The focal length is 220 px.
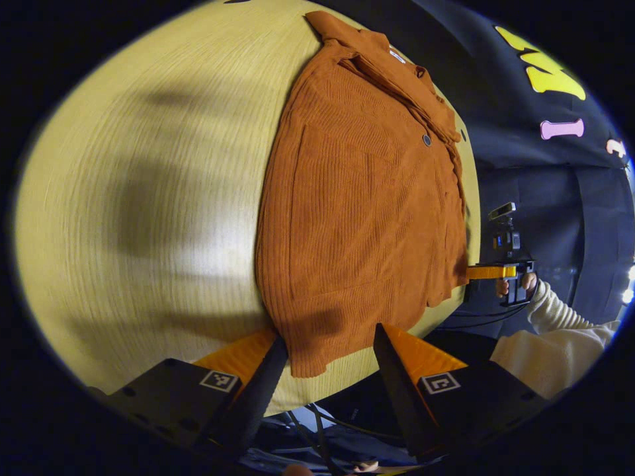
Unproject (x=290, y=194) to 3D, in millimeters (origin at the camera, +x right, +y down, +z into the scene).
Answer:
(-18, -32, 135)

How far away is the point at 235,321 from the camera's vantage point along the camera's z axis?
0.396ft

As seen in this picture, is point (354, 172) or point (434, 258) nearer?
point (354, 172)

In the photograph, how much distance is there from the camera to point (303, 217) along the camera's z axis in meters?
0.141

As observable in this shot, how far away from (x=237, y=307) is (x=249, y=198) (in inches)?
3.04

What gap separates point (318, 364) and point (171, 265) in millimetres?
142

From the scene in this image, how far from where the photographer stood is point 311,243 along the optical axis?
145 mm

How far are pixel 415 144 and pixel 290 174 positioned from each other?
20.8 centimetres

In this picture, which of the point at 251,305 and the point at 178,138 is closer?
the point at 178,138

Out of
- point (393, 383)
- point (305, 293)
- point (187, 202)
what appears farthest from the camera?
point (305, 293)

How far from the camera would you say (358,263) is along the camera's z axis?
6.82 inches

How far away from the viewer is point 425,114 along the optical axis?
10.20 inches

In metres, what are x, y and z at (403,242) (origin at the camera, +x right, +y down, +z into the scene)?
(0.095, 0.006, 0.220)

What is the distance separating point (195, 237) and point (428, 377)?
0.141 metres

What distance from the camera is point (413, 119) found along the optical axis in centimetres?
24.8

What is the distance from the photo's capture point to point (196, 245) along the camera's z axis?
0.106 meters

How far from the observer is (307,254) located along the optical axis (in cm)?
14.3

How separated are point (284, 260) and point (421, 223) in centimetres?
19.8

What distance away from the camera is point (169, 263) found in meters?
0.096

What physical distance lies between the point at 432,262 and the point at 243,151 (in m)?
0.289

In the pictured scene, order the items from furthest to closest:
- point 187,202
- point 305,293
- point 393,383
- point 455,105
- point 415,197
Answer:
point 455,105 > point 415,197 > point 305,293 > point 187,202 > point 393,383

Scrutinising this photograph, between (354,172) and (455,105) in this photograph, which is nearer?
(354,172)

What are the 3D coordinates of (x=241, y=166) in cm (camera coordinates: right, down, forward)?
(-4.8, -5.0, 11.8)
